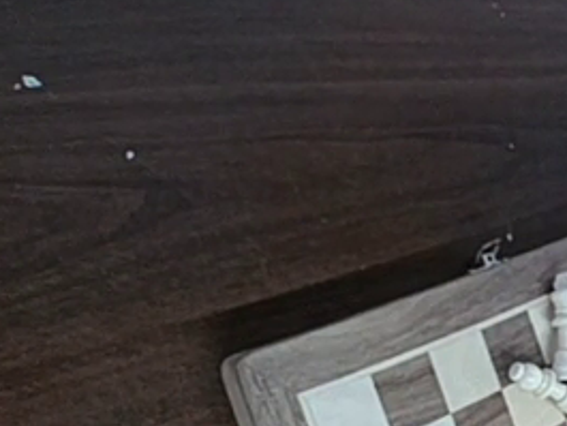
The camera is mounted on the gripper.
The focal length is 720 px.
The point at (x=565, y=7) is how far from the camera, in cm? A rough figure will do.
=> 44
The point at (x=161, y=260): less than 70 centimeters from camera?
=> yes
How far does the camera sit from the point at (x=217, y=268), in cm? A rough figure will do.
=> 31
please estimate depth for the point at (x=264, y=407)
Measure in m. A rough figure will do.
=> 0.28
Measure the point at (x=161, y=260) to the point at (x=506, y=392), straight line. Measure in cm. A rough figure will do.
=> 17
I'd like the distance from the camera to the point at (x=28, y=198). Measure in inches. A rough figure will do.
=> 11
